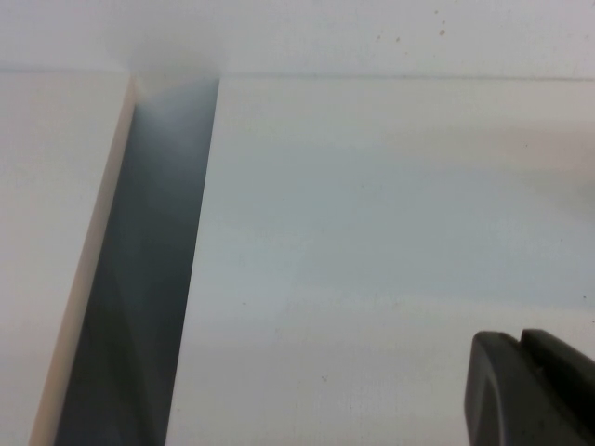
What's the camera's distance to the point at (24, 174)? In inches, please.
The point at (24, 174) sits about 18.7 in away.
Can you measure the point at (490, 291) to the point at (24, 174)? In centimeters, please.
The distance is about 38.4 cm.
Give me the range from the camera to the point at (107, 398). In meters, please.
Maybe 0.744 m.
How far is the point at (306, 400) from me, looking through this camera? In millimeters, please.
334 mm, roughly.
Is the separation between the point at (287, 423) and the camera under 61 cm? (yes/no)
yes
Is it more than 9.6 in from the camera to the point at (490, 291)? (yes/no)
yes
